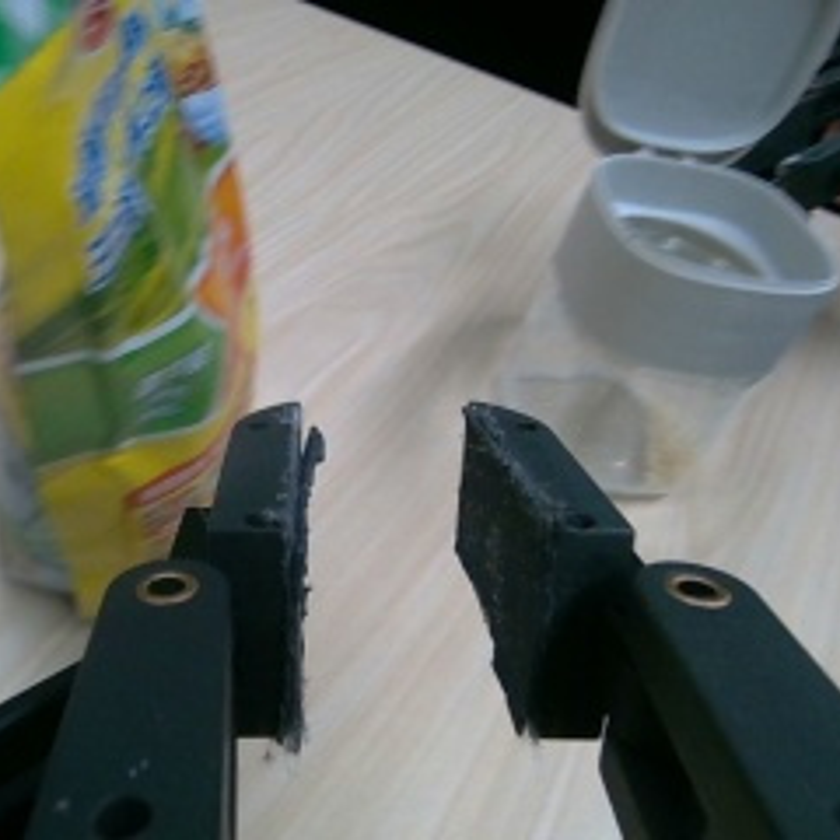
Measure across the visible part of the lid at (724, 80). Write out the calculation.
Physical span: about 7.7 cm
Endpoints: (582, 80), (810, 80)
Span in the image = 810 - 582 = 228 px
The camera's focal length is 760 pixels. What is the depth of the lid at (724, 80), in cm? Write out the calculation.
Depth = focal length * physical span / span in the image = 760 * 7.7 / 228 = 25.7 cm
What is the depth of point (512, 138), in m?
0.511
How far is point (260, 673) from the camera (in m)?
0.079
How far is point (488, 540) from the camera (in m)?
0.094
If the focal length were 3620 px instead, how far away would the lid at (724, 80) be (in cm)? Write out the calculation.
Depth = focal length * physical span / span in the image = 3620 * 7.7 / 228 = 122.3 cm
